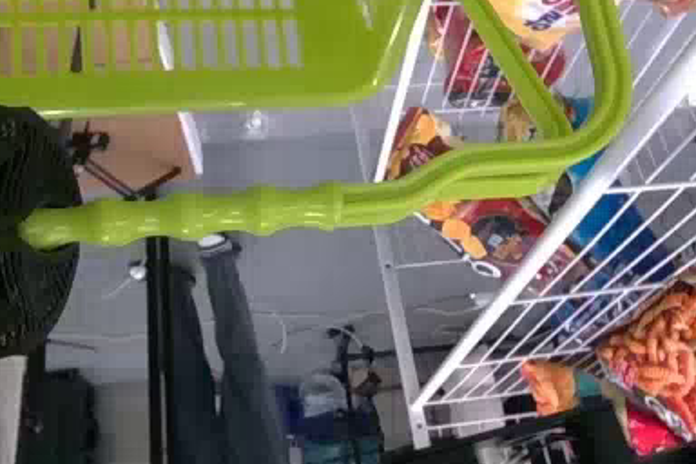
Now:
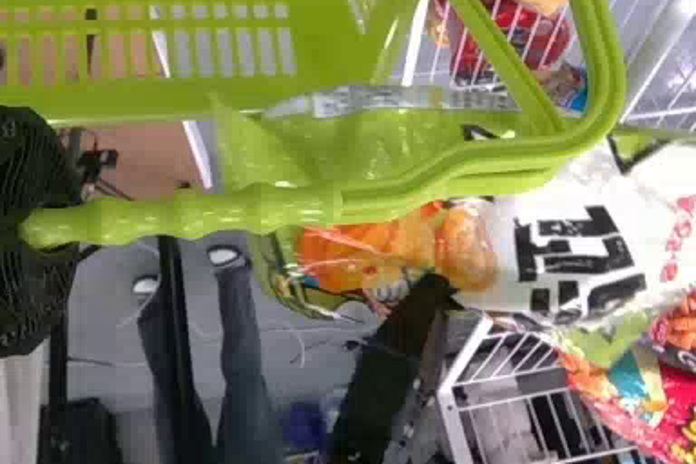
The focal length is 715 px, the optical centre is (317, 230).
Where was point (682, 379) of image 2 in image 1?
[647, 422]
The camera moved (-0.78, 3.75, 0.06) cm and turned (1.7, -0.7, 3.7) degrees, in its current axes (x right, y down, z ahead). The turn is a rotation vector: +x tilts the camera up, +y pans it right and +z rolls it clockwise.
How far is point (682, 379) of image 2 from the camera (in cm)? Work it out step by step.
Match in image 1: (647, 422)
Lens distortion: small
With the camera's turn undone = (647, 422) rotated by (-1.7, 0.7, -3.7) degrees = (673, 424)
Disparity in y = 424 − 379 = 45 px
Pixels from centre = 424 − 230 = 194 px
Depth = (focal length × move down − pixels from centre × move ahead) / disparity = (715 × 3.75 − 194 × 0.06) / 45 = (2681.25 − 11.64) / 45 = 2669.61 / 45 = 59.3 cm
